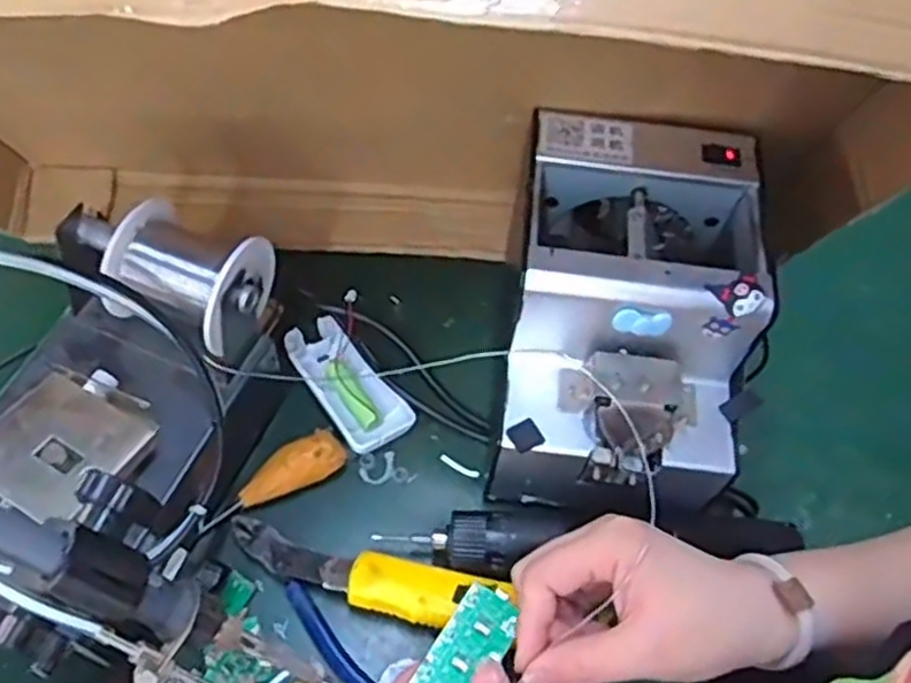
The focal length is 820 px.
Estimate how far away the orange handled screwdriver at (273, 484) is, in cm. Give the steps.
Opposite edges: (200, 528), (347, 459)
Real size parallel to the image plane ~ 9.6 cm
Size in the image = sqrt((347 - 200)**2 + (528 - 459)**2) = 162 px
Distance from the camera = focal length * real size / size in the image = 820 * 9.6 / 162 = 48.6 cm
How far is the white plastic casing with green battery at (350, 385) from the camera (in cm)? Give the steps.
Opposite edges: (294, 327), (378, 448)
Real size parallel to the image plane ~ 9.3 cm
Size in the image = sqrt((378 - 294)**2 + (448 - 327)**2) = 147 px
Distance from the camera = focal length * real size / size in the image = 820 * 9.3 / 147 = 51.9 cm
